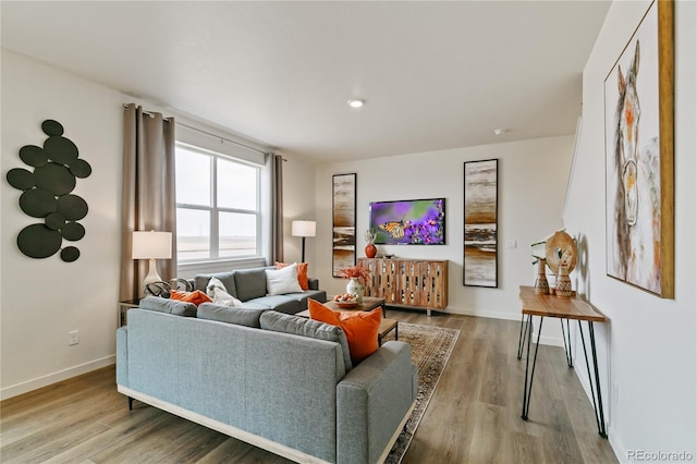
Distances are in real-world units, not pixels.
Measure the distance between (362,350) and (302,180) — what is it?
15.1 ft

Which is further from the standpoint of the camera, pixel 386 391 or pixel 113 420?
pixel 113 420

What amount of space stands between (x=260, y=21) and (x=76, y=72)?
1.93 meters

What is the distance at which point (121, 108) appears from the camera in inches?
127

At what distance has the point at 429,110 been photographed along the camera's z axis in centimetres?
359

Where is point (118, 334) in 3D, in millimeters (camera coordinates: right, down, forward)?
(-1630, 728, 2301)

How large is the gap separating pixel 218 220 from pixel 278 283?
120 centimetres

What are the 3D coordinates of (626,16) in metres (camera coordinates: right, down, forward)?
(1.45, -1.12, 1.69)

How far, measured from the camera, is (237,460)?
5.83ft

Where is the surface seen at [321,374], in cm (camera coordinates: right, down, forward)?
(-12, 65, 150)

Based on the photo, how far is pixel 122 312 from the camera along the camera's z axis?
10.1 ft

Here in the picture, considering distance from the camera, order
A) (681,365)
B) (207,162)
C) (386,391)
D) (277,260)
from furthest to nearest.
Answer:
(277,260) → (207,162) → (386,391) → (681,365)

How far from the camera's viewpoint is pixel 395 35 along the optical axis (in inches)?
88.3

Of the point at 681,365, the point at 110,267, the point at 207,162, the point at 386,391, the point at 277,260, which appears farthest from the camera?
the point at 277,260

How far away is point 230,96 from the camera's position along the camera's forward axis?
3.25 metres

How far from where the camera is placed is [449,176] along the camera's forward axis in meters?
5.19

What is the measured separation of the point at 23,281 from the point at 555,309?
3962mm

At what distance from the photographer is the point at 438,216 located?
5219mm

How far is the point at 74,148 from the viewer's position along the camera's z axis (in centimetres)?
284

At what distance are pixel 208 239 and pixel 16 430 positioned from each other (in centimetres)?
255

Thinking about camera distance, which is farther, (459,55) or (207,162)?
(207,162)

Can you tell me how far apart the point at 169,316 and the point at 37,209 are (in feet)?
5.42

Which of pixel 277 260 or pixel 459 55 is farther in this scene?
pixel 277 260
